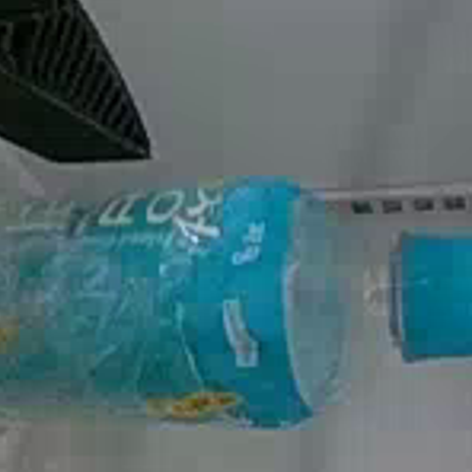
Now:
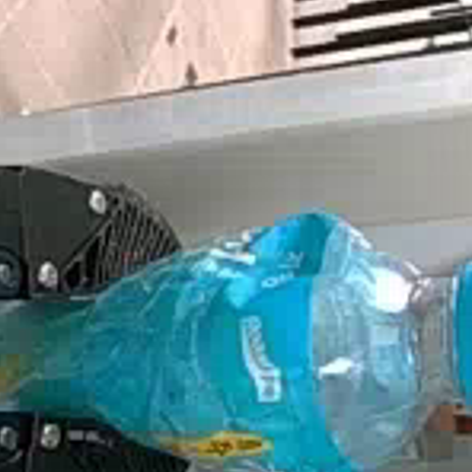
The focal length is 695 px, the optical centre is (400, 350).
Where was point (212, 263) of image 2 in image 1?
moved
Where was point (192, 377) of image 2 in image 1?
moved
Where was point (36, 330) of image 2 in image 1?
moved
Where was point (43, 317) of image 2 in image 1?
moved
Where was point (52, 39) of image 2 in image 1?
out of view
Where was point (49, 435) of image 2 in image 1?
moved
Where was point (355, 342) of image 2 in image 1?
moved
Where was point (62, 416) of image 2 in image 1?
moved
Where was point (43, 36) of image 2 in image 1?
out of view
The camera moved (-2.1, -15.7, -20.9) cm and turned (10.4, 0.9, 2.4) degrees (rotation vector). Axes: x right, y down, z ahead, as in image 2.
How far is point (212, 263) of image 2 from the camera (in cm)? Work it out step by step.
In image 1: it moved, so can't triangulate
Estimated depth ≈ 12.4 cm
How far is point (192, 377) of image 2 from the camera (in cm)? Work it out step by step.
In image 1: it moved, so can't triangulate
Estimated depth ≈ 11.8 cm
